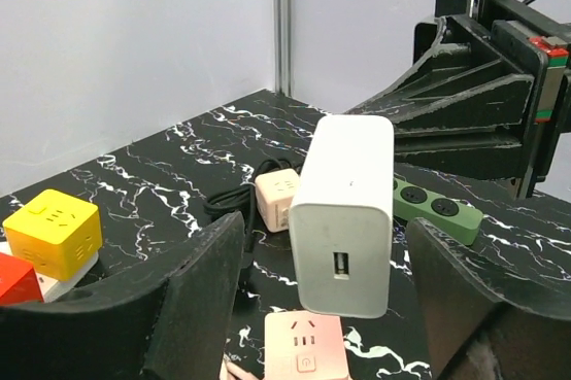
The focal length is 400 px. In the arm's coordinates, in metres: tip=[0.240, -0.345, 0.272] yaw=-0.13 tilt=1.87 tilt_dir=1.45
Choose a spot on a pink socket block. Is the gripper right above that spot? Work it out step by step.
Pink socket block: at (305, 377)
Going straight down, the gripper lands at: (326, 229)
Error right in the image ≈ -0.008 m
Error up in the image ≈ 0.042 m, ignoring height (the point only appears below the landing spot because of the viewpoint)
Image right, in the arm's axes = (cos(yaw), sin(yaw)) = (cos(-0.13), sin(-0.13)) = (0.992, -0.130)
Image up, in the arm's axes = (-sin(yaw), cos(yaw)) = (0.130, 0.992)
Move = error right × image right + error up × image up = -0.008 × (0.992, -0.130) + 0.042 × (0.130, 0.992) = (-0.002, 0.043) m
Goal = tip + move = (0.240, -0.345) + (-0.002, 0.043) = (0.238, -0.302) m
Distance to move = √((-0.002)² + 0.043²) = 0.043 m
Lined up (within 0.02 m)? 0.043 ≥ 0.02, so no
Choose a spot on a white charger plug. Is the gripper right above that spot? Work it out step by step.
White charger plug: at (342, 207)
Going straight down, the gripper lands at: (326, 229)
Error right in the image ≈ 0.004 m
Error up in the image ≈ -0.021 m, ignoring height (the point only appears above the landing spot because of the viewpoint)
Image right, in the arm's axes = (cos(yaw), sin(yaw)) = (cos(-0.13), sin(-0.13)) = (0.992, -0.130)
Image up, in the arm's axes = (-sin(yaw), cos(yaw)) = (0.130, 0.992)
Move = error right × image right + error up × image up = 0.004 × (0.992, -0.130) + (-0.021) × (0.130, 0.992) = (0.001, -0.021) m
Goal = tip + move = (0.240, -0.345) + (0.001, -0.021) = (0.241, -0.366) m
Distance to move = √(0.001² + (-0.021)²) = 0.021 m
Lined up (within 0.02 m)? 0.021 ≥ 0.02, so no
